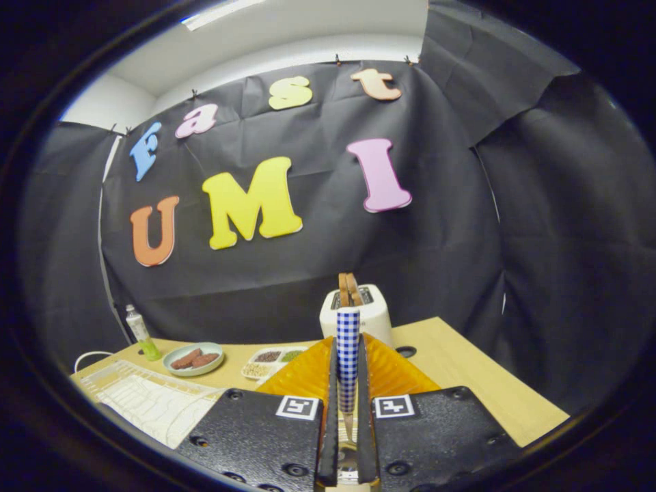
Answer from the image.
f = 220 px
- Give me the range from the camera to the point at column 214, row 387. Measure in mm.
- 319 millimeters
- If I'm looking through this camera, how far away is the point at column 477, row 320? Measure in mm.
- 635 millimeters
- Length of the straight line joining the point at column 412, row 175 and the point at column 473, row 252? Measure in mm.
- 373 millimeters
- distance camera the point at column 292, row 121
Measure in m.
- 0.715 meters
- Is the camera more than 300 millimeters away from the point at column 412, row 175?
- yep
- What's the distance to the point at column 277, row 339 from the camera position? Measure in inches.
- 26.1 inches
